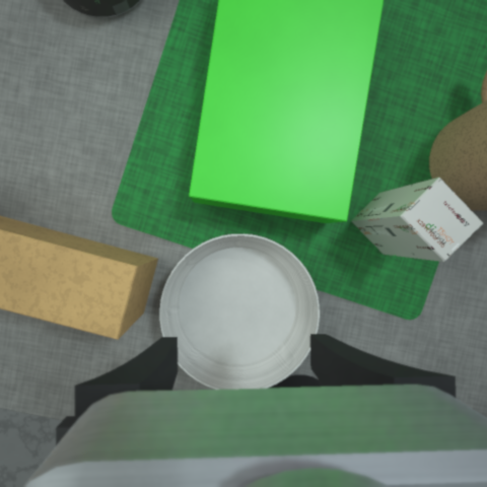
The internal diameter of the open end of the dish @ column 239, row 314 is 0.113 meters.
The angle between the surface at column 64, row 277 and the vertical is 90 deg.
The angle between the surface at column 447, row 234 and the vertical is 90 deg.
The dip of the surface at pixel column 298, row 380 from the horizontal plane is 90 deg.
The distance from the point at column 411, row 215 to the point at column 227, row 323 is 0.152 meters.
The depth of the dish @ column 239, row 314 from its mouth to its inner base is 0.027 meters.
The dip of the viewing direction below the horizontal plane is 86 deg.
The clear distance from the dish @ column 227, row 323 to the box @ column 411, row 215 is 0.058 meters.
